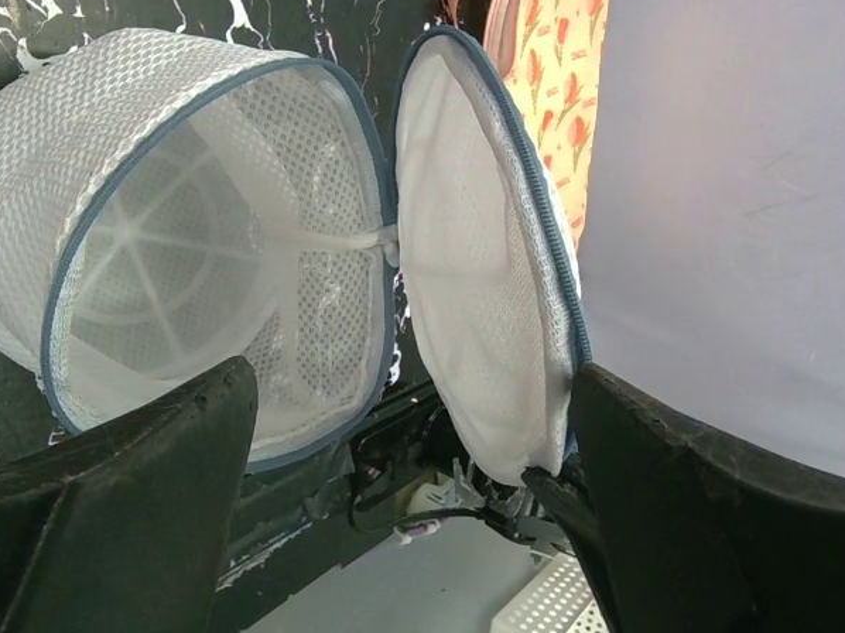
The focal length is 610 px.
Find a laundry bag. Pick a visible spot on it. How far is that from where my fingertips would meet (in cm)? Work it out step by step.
Where the fingertips would meet: at (411, 372), depth ≈ 14.9 cm
Laundry bag: at (180, 219), depth ≈ 30.8 cm
Forward = object depth − fingertip depth = 30.8 − 14.9 = 15.9 cm
Right of the fingertips ≈ -12.0 cm
Down from the fingertips ≈ -5.8 cm
Straight-line distance = √(forward² + right² + down²) = √(15.9² + (-12.0)² + (-5.8)²) = 20.7 cm
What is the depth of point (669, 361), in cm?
69.7
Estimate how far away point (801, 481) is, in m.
0.076
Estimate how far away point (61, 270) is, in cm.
17.3
